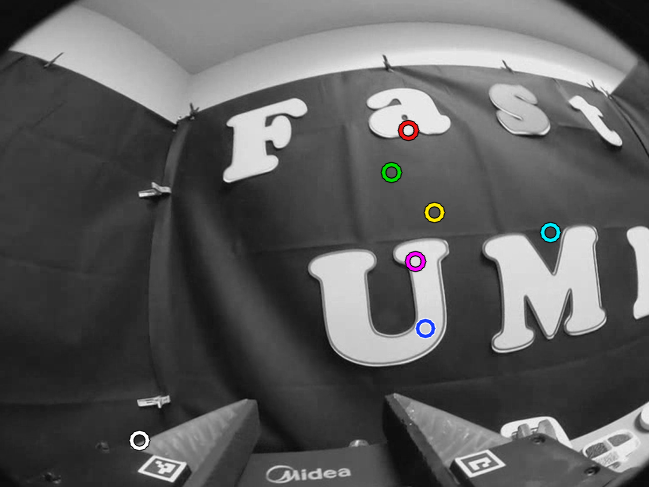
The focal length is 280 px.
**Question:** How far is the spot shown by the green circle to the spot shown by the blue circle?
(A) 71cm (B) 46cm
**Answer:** B

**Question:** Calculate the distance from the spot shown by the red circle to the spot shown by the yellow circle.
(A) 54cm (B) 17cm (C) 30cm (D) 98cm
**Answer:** C

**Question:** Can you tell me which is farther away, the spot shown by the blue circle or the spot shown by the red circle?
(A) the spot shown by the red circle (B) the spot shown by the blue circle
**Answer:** A

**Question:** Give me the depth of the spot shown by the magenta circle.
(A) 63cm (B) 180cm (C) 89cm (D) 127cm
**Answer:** A

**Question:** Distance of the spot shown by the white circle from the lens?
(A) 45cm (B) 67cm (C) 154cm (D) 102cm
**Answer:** A

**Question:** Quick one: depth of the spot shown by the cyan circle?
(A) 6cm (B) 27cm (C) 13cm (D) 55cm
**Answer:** D

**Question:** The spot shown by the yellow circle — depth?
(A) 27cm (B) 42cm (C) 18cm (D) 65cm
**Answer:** D

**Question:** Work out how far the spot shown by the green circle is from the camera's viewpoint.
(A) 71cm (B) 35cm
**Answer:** A

